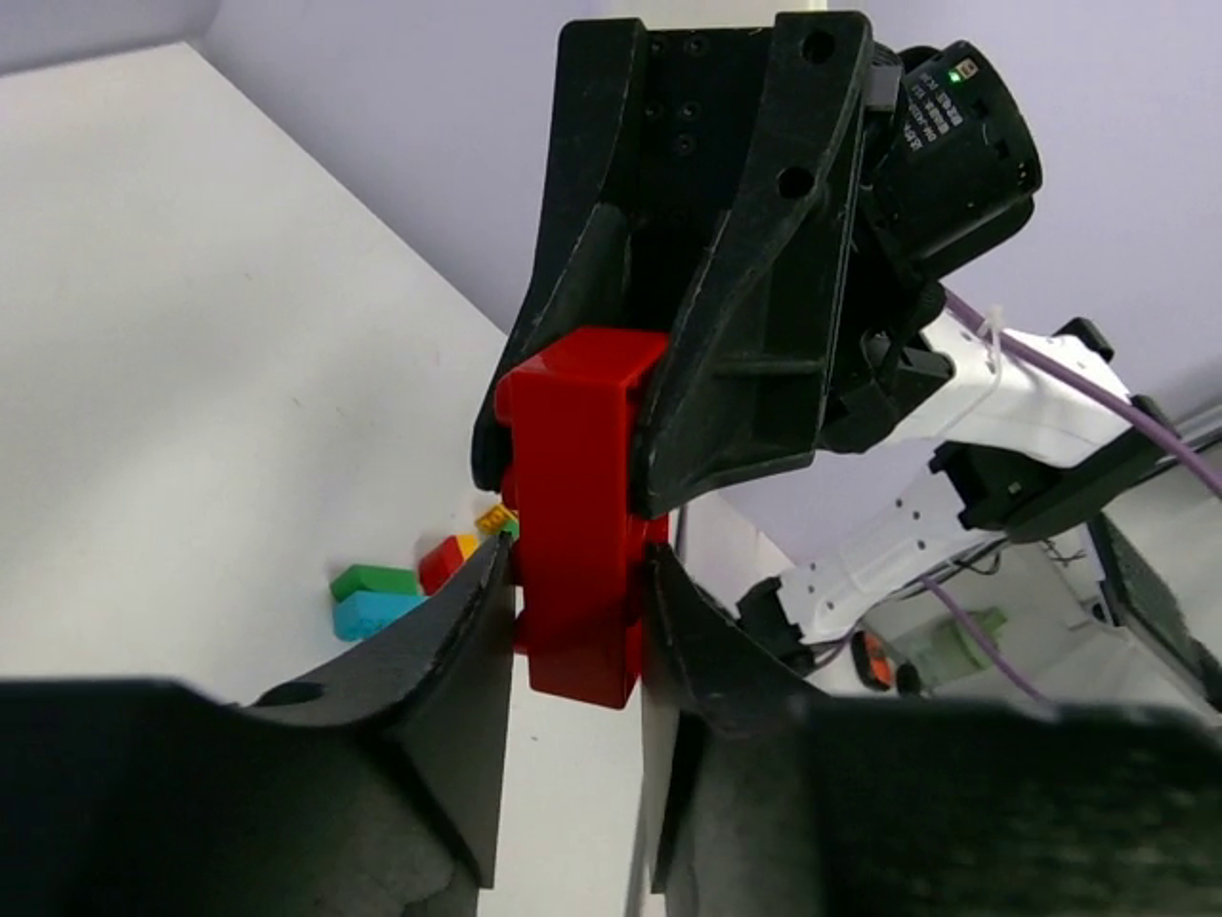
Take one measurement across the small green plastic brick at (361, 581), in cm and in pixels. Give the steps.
Physical span ≈ 5.6 cm
Edges: (330, 584), (416, 578)
Apparent span = √((416 − 330)² + (584 − 578)²) = 86 px
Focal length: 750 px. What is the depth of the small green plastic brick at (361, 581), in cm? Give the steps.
Depth = focal length × physical span ÷ apparent span = 750 × 5.6 ÷ 86 = 48.8 cm
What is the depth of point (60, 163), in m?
0.53
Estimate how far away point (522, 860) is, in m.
0.49
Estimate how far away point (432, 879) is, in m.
0.07
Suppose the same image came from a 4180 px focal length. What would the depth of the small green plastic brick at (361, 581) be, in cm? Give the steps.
Depth = focal length × physical span ÷ apparent span = 4180 × 5.6 ÷ 86 = 272.2 cm
